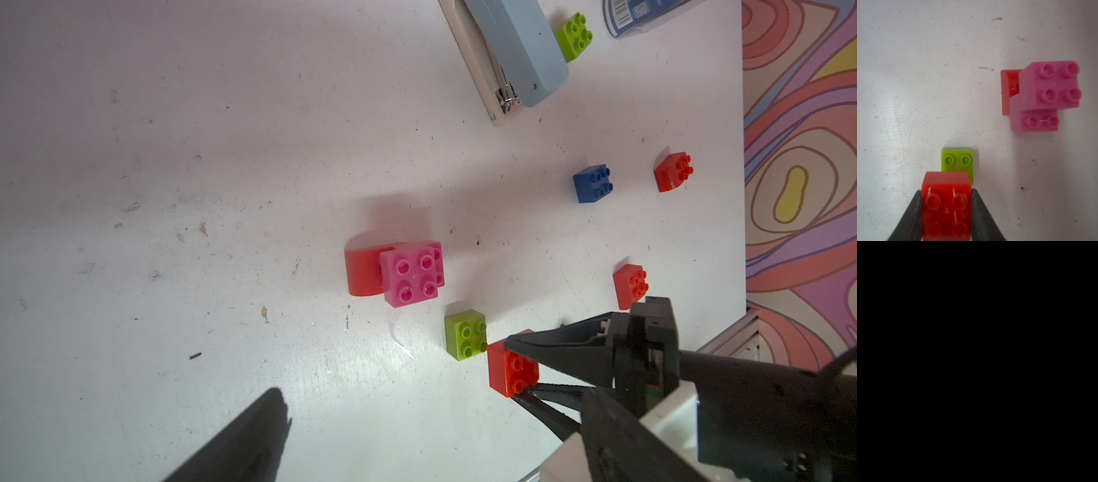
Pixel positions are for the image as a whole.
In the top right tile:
Is distance camera to the point at [865, 99] smaller than 32 cm? (yes/no) yes
Taking depth into account, what's the distance between the point at [1062, 98] and the red brick at [946, 210]? Answer in a sentence. distance from the point at [1062, 98] to the red brick at [946, 210] is roughly 10.8 cm
Range to the point at [1062, 98]? Answer in a sentence. The point at [1062, 98] lies at roughly 11.3 cm from the camera.
How far is the point at [956, 105] located from the point at [928, 43]? Answer in a sentence. From the point at [956, 105] to the point at [928, 43] it is 7.5 cm.
What's the z-distance of the red brick at [946, 210] from the camera? Answer in a sentence. As far as I can tell, the red brick at [946, 210] is 8.3 cm from the camera.
Based on this photo, what's the distance between the point at [1080, 15] and the point at [968, 136]? Answer in a sentence. Taking depth into account, the point at [1080, 15] and the point at [968, 136] are 18.3 cm apart.
Estimate how far from the lens the point at [1080, 15] is. Answer in a sentence. The point at [1080, 15] is at a depth of 18.4 cm.
Distance of the point at [861, 80] relative to the point at [865, 99]? Answer in a sentence. The point at [861, 80] lies at a distance from the point at [865, 99] of about 2.2 cm.
